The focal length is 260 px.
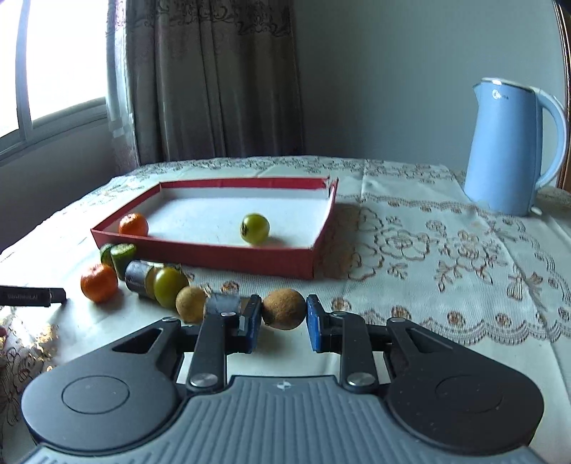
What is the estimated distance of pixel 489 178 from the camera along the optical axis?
34.9cm

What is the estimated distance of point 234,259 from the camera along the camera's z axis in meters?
0.255

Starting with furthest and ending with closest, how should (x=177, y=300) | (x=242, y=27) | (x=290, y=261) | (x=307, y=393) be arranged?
(x=242, y=27) > (x=290, y=261) > (x=177, y=300) > (x=307, y=393)

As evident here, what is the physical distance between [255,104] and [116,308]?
3.722 feet

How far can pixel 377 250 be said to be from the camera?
0.281 metres

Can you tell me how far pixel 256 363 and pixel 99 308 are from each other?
17.8 cm

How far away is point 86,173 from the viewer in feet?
2.632

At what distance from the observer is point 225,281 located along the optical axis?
10.15 inches

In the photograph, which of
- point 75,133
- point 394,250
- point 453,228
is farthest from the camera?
point 75,133

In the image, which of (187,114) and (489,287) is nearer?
(489,287)

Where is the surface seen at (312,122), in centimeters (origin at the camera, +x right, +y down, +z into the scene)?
(14.9, -58.5, 126.0)

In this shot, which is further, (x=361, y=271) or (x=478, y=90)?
(x=478, y=90)

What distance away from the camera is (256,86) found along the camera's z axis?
1.099 meters

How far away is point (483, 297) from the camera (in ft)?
0.656

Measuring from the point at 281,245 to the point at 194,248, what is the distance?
0.097m

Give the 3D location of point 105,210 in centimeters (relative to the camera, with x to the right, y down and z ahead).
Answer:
(-36.8, -5.8, 46.4)

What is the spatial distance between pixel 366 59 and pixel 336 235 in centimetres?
103.6

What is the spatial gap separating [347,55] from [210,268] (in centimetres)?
116.7

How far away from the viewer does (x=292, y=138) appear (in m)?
1.334

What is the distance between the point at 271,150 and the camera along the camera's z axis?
1.263 m

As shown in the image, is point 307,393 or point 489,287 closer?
point 307,393

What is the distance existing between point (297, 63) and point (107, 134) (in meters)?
0.953

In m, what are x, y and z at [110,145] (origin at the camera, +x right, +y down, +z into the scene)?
(-0.667, -0.360, 0.837)
